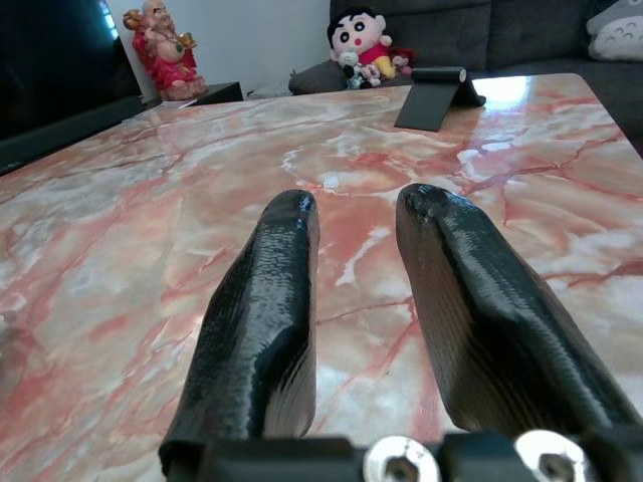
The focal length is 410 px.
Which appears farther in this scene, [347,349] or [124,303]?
[124,303]

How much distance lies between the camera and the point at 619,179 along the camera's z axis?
328 millimetres

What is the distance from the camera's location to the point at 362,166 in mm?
440

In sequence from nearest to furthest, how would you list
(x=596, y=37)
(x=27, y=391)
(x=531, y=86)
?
(x=27, y=391) < (x=531, y=86) < (x=596, y=37)

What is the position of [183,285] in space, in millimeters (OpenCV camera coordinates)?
(-101, 38, 308)

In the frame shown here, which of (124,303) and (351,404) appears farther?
(124,303)

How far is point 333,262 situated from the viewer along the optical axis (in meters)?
0.30

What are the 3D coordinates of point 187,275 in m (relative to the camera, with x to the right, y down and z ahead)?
(-0.101, 0.031, 0.320)

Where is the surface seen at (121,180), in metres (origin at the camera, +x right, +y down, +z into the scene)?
(-0.266, -0.074, 0.555)

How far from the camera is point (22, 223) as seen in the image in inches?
19.12

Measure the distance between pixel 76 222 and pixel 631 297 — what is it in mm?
500

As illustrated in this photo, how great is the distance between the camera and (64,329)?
0.951 ft

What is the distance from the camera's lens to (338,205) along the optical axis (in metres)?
0.37

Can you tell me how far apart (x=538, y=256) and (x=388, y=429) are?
15.7 cm

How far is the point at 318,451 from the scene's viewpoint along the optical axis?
0.173ft

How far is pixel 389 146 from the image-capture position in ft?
1.57

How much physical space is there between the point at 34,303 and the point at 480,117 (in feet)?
1.65

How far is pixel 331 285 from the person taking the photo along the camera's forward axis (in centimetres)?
27.5

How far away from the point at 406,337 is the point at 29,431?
8.17 inches

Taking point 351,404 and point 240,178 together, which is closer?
point 351,404

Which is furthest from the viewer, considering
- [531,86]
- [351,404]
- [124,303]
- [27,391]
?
[531,86]

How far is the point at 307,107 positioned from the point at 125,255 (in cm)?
44.2

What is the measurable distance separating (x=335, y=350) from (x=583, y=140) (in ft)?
1.14
